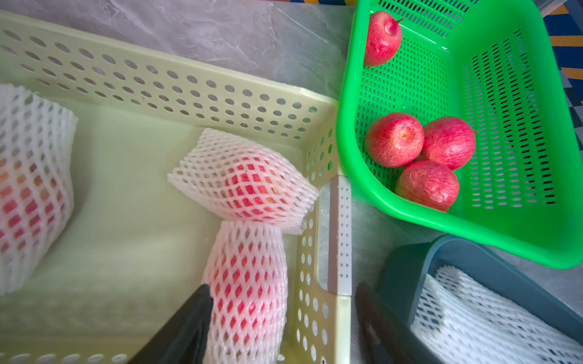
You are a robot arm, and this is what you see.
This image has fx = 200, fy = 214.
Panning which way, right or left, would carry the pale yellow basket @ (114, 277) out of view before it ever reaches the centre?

right

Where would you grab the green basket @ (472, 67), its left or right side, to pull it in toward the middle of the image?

left

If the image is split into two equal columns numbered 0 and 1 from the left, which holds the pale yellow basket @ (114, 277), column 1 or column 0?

column 0

